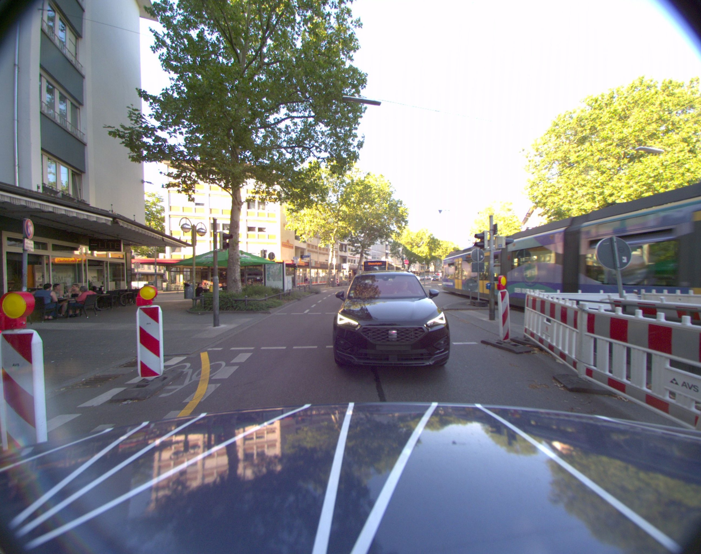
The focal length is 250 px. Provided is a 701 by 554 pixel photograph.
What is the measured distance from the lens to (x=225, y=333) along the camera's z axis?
726 cm

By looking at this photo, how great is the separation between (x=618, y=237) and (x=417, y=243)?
71.6 metres

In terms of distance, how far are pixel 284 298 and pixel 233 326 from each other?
664cm

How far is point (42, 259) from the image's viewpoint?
957 cm

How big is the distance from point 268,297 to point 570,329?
446 inches

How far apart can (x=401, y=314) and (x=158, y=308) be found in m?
13.9

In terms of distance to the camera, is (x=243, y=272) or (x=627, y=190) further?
(x=243, y=272)

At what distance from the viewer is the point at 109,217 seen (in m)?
8.34

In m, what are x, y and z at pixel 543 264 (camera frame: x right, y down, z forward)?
(6.48, -0.53, 8.32)

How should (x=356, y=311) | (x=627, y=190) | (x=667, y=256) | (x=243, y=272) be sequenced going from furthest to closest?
1. (x=243, y=272)
2. (x=627, y=190)
3. (x=667, y=256)
4. (x=356, y=311)

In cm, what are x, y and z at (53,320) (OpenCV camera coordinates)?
(-1027, 141, 848)

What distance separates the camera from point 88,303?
9074 mm

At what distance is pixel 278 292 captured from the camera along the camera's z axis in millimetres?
14582

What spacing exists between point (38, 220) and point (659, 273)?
17313 mm

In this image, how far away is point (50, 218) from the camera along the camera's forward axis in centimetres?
785

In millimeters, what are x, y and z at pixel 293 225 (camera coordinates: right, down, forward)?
(-6978, -6545, 29579)

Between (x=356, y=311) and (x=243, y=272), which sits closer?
(x=356, y=311)

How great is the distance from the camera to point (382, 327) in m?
3.64

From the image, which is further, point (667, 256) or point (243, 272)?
point (243, 272)

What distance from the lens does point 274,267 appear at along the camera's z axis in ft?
54.2

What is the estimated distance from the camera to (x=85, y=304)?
8953mm

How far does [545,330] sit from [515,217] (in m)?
56.6

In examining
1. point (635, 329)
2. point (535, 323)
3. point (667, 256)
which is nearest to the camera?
point (635, 329)
